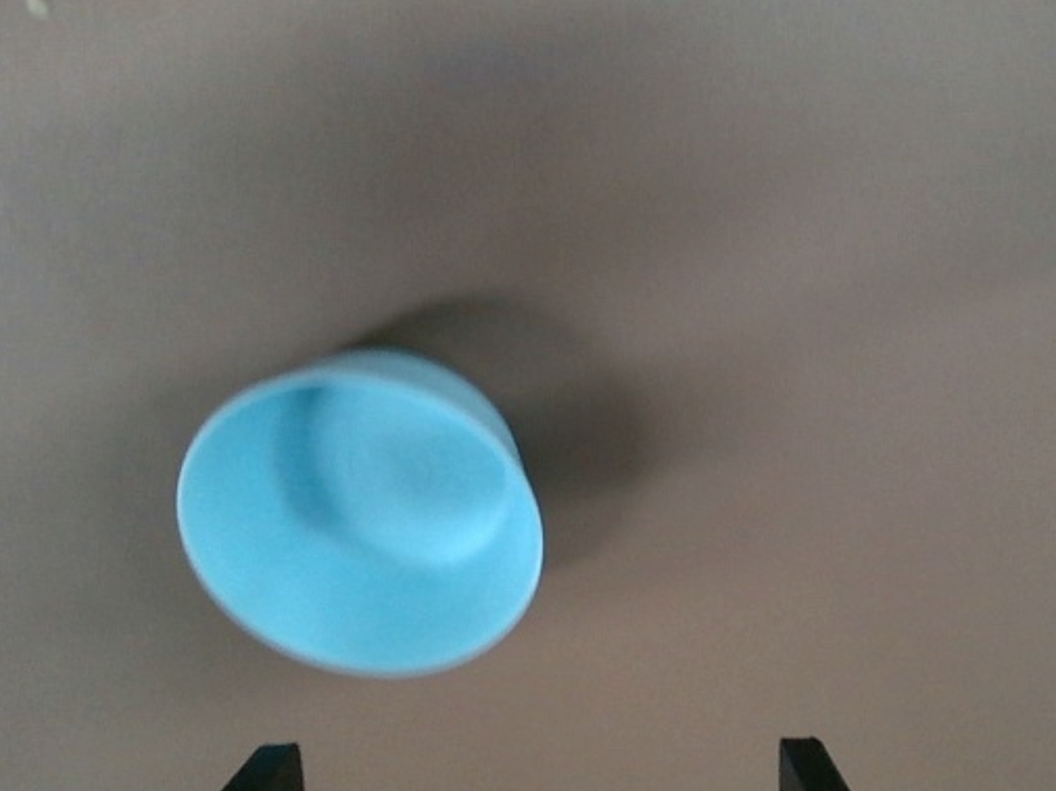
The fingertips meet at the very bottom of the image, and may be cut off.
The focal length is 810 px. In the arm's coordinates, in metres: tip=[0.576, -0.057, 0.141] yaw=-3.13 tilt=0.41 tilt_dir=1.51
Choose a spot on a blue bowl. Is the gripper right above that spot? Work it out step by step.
Blue bowl: pixel (362, 514)
Going straight down, the gripper lands at: (574, 418)
Error right in the picture ≈ -0.082 m
Error up in the picture ≈ -0.040 m
Picture right, in the arm's axes = (cos(yaw), sin(yaw)) = (cos(-3.13), sin(-3.13)) = (-1.000, -0.012)
Picture up, in the arm's axes = (-sin(yaw), cos(yaw)) = (0.012, -1.000)
Move = error right · picture right + error up · picture up = -0.082 · (-1.000, -0.012) + (-0.040) · (0.012, -1.000) = (0.082, 0.041) m
New position = tip + move = (0.576, -0.057) + (0.082, 0.041) = (0.658, -0.016) m
Distance to move = √(0.082² + 0.041²) = 0.092 m
Lined up (within 0.02 m)? 0.092 ≥ 0.02, so no
